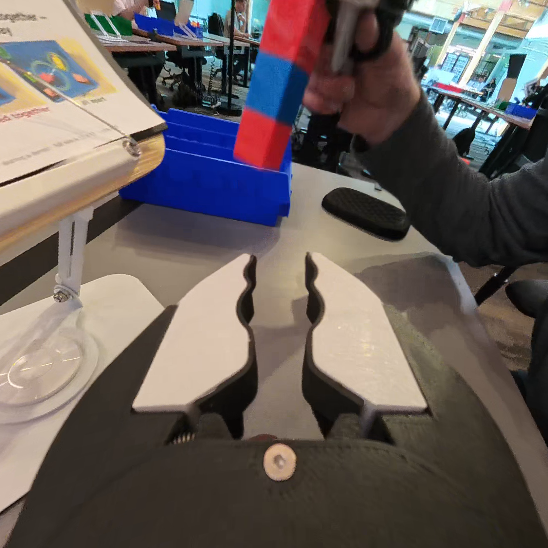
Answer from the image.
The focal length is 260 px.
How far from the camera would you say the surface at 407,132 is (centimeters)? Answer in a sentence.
The surface at 407,132 appears at a camera distance of 31.3 cm.
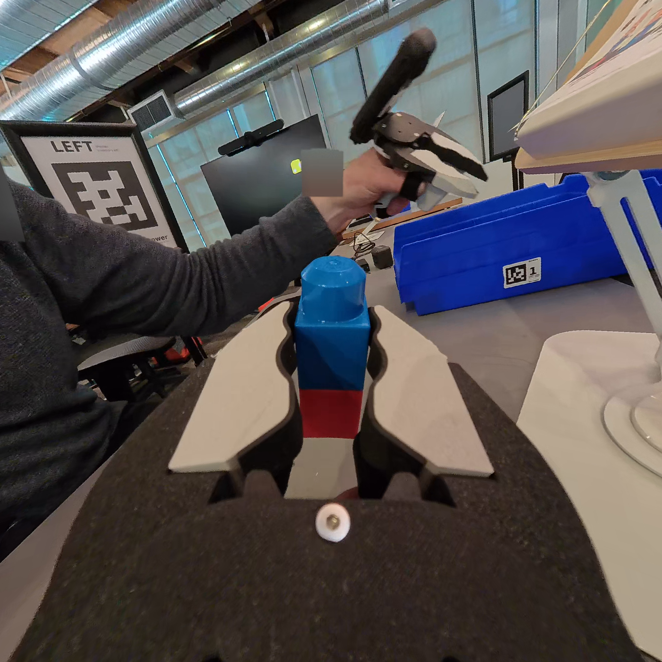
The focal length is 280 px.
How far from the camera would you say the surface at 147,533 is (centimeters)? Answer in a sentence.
The surface at 147,533 appears at a camera distance of 5.1 cm.
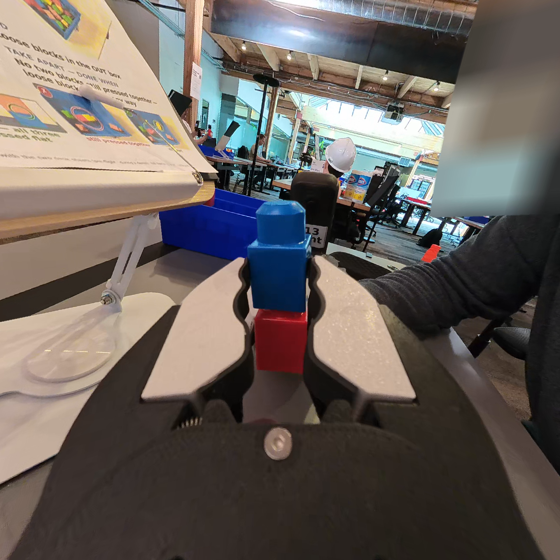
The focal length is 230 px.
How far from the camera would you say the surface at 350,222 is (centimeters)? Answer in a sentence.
The surface at 350,222 appears at a camera distance of 215.4 cm.
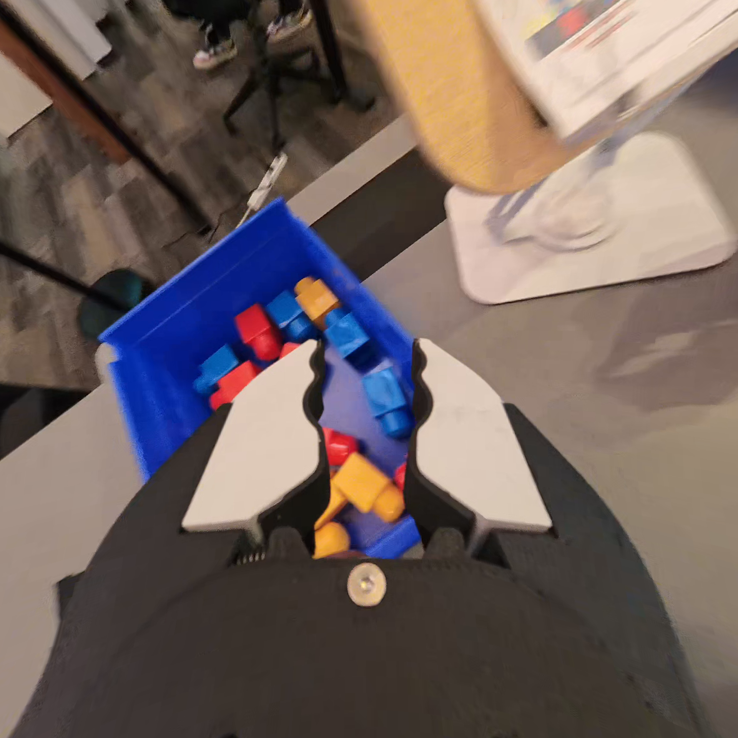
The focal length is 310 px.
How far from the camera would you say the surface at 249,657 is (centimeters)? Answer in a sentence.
The surface at 249,657 appears at a camera distance of 4.2 cm.
